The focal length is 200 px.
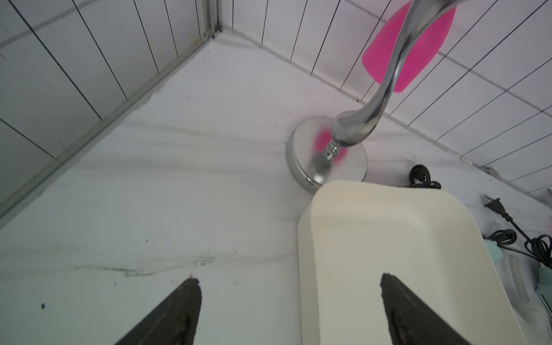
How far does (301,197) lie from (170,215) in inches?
7.15

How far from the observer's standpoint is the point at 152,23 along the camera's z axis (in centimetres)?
34.8

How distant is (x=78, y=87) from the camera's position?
290mm

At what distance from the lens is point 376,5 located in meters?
0.306

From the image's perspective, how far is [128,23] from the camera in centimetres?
31.3

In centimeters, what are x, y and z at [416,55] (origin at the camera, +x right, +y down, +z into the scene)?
(17.9, -13.9, 24.6)

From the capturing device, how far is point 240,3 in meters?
0.404

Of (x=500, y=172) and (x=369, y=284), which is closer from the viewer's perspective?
(x=369, y=284)

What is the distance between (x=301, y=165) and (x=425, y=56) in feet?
0.684

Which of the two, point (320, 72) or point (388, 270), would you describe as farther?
point (320, 72)

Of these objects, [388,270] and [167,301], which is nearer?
[167,301]

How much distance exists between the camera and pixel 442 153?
430 millimetres

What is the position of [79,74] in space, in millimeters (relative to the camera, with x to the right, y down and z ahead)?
(-267, -126, 286)

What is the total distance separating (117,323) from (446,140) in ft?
2.060

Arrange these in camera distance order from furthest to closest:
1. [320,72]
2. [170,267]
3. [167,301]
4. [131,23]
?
[320,72], [131,23], [170,267], [167,301]

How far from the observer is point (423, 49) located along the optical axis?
0.239m

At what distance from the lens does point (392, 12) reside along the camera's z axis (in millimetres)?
311

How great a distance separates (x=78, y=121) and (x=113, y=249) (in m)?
0.189

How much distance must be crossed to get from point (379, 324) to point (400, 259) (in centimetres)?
9.4

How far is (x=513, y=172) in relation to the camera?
43.1 cm

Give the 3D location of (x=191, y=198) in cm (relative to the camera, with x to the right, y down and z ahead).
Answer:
(-11.3, 3.3, 27.8)

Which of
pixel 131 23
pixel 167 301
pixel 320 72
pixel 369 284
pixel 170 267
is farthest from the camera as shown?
pixel 320 72

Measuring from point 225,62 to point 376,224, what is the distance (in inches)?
15.68
